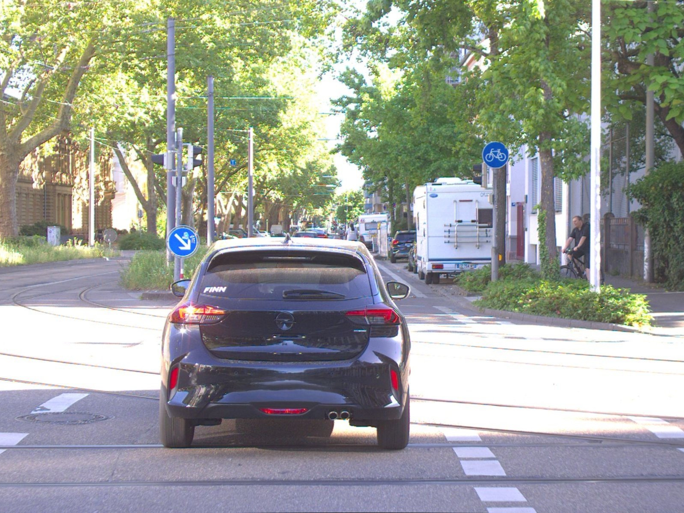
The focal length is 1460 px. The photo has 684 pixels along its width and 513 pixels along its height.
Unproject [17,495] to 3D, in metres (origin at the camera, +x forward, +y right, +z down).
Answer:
(8.47, -1.87, 1.37)

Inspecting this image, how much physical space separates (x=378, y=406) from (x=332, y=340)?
497 mm

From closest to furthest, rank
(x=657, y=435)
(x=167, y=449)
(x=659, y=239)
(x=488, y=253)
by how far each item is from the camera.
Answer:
1. (x=167, y=449)
2. (x=657, y=435)
3. (x=659, y=239)
4. (x=488, y=253)

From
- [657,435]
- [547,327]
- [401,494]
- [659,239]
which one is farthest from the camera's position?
[659,239]

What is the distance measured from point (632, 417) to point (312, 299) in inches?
151

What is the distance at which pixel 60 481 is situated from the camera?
8.92 metres

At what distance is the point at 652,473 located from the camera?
929cm

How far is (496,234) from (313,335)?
31.7 m

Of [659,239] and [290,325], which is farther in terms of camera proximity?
[659,239]

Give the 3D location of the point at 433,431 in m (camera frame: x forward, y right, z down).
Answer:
(11.09, 0.69, 1.31)

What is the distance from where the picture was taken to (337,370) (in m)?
9.07

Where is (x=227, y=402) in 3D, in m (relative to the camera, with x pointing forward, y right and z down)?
(9.10, -0.71, 0.90)

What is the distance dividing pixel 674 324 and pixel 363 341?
1525cm

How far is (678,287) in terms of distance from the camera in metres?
32.8

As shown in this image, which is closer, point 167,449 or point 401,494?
point 401,494

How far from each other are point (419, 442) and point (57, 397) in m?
4.95

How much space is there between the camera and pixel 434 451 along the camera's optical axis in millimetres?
10162

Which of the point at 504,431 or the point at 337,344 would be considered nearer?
the point at 337,344

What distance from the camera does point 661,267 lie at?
36.1 m

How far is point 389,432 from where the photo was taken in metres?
9.06

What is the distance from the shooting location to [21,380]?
1472 centimetres

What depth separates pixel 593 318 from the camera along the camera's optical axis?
24103 millimetres

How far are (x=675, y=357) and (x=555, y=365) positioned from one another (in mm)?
1816
